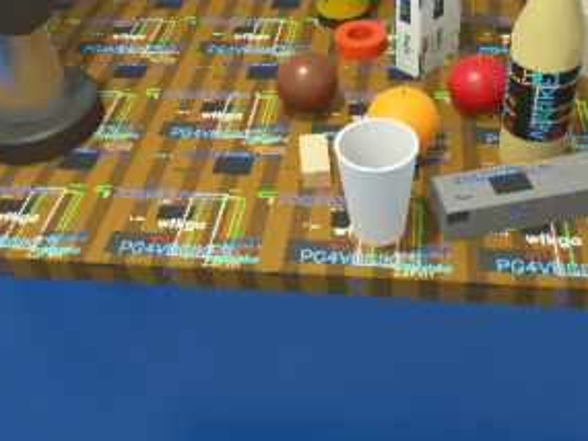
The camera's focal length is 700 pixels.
Is the cup @ (x=376, y=188) more in the foreground than pixel (x=250, y=64)? (Y/N)
Y.

Estimate the camera's range to pixel (x=294, y=110). Measure in millimetres. Digits only.
736

I need to know which of pixel (x=541, y=93) and pixel (x=46, y=48) is farther from the camera.
pixel (x=46, y=48)

What distance separates pixel (x=46, y=48) from the cup @ (x=376, y=188), in millimetres? Digits only.
382

For this image, is pixel (x=1, y=130) less than 1600 millimetres away from the camera? (Y/N)
Y.

